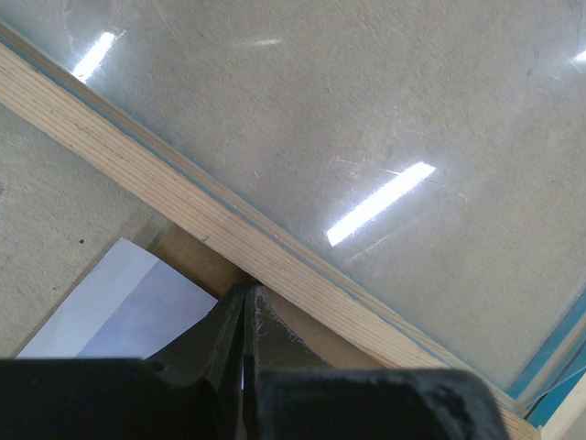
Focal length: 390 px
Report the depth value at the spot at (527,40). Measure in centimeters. approx. 17.1cm
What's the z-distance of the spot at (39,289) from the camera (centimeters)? approx. 13.4cm
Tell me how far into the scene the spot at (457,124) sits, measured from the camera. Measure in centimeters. approx. 16.9cm
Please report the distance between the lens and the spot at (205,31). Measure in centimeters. approx. 13.5cm
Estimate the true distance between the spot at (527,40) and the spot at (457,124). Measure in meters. approx. 0.046m
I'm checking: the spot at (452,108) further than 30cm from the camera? no
